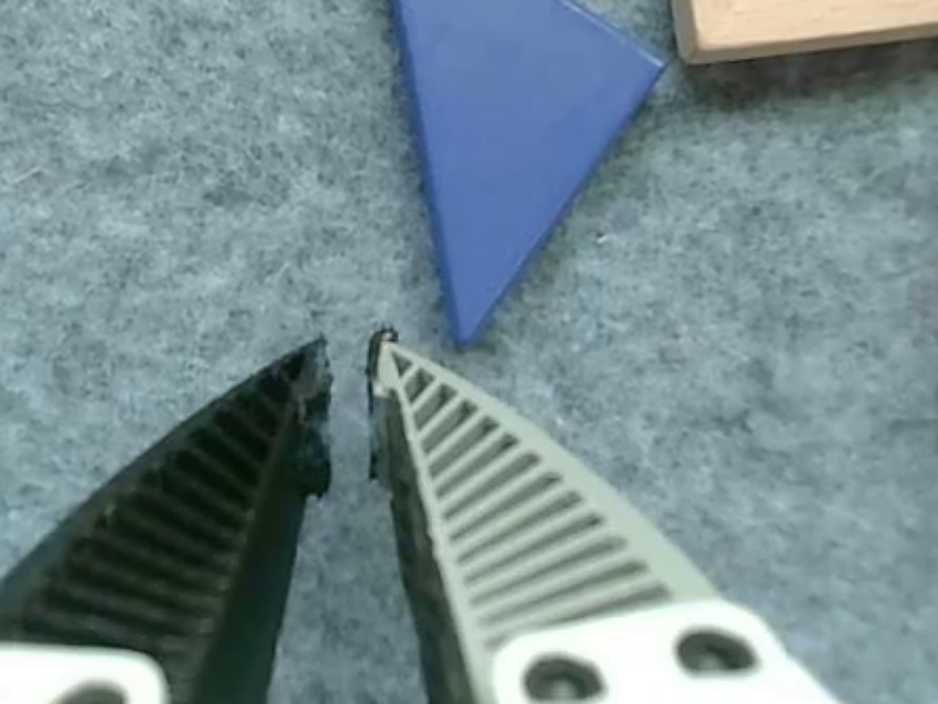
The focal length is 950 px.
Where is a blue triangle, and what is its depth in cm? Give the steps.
Position in the image: (523, 83)
Endpoints: (413, 112), (660, 67)
Size in pixels = √((660 − 413)² + (112 − 67)²) = 251 px
Real size ≈ 3.3 cm
Distance from the camera = focal length × real size / size in pixels = 950 × 3.3 / 251 = 12.5 cm
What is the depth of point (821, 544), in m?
0.129
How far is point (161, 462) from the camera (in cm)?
10.2
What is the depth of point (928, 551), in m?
0.129
